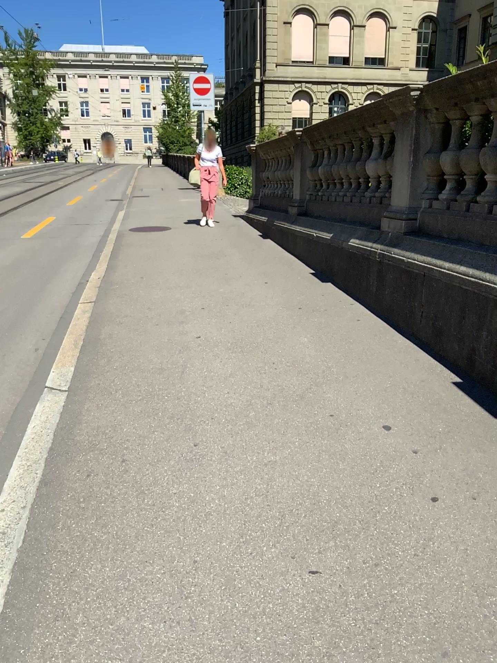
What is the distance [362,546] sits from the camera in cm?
195

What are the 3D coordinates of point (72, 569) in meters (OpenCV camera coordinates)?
(-0.60, 0.81, 1.87)

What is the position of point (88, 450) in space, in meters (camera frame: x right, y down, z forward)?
(-0.76, 0.57, 2.60)

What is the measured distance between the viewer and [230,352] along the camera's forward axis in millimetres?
3736

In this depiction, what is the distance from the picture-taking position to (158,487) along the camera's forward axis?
7.58 feet

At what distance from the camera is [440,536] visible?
78.4 inches

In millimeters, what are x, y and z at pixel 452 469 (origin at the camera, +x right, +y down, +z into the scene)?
(878, 600, 2385)

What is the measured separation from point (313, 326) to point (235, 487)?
209 cm

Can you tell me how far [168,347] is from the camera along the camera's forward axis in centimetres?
385

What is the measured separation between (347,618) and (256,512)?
57 centimetres

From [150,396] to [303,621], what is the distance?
5.68ft

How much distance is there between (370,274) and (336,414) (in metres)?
2.15

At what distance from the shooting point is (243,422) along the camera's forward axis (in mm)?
2828

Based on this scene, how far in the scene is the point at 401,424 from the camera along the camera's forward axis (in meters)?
2.76

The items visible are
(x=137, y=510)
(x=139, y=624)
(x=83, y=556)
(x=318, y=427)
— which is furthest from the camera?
(x=318, y=427)

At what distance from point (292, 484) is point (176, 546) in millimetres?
569

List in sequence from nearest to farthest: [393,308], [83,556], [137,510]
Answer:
[83,556] < [137,510] < [393,308]

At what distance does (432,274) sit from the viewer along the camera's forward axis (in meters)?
3.66

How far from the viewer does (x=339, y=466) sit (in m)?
2.42

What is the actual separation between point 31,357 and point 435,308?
9.29 ft

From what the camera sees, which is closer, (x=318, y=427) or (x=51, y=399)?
(x=318, y=427)

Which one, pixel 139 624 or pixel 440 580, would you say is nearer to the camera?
pixel 139 624
